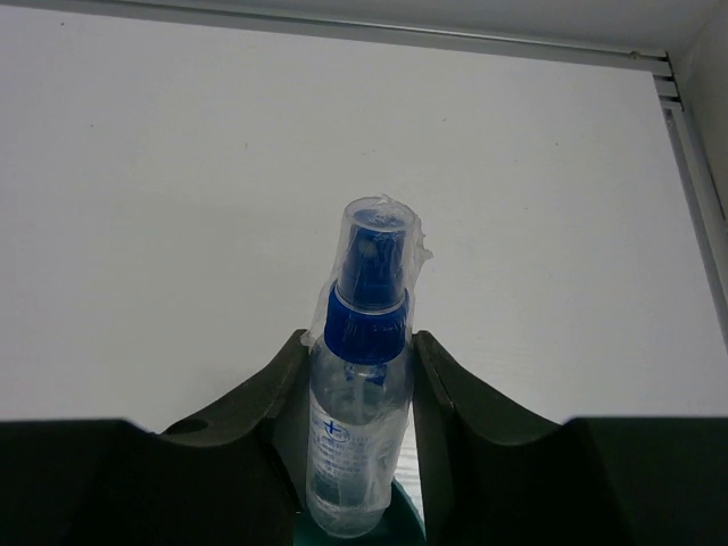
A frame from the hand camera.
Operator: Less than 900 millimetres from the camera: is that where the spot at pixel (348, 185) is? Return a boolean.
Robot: true
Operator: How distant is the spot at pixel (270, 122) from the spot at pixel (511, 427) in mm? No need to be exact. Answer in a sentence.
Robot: My estimate is 378 millimetres.
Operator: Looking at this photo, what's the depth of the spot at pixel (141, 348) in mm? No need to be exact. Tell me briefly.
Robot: Looks like 305 millimetres.
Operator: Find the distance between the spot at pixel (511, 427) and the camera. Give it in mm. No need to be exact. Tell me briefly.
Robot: 74 millimetres, roughly.
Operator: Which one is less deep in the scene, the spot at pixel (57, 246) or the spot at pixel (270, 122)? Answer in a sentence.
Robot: The spot at pixel (57, 246) is closest.
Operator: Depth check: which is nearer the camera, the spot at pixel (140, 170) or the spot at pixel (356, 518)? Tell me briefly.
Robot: Should be the spot at pixel (356, 518).
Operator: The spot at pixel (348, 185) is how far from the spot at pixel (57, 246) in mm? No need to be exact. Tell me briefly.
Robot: Roughly 226 millimetres in a straight line.
